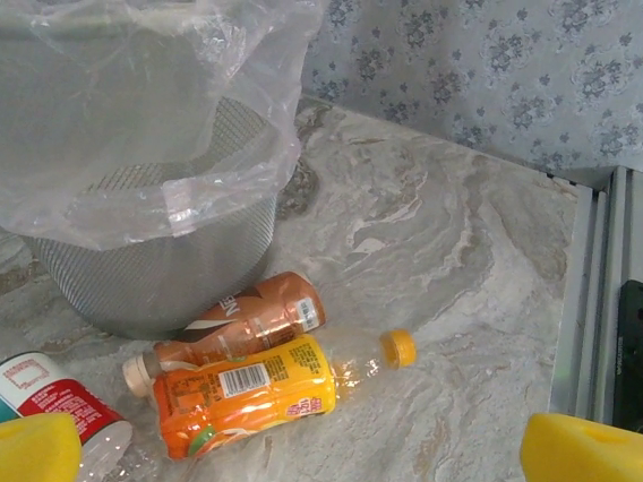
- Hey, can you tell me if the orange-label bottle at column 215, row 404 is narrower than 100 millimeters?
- Yes.
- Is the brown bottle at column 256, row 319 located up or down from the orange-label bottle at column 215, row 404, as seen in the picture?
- Up.
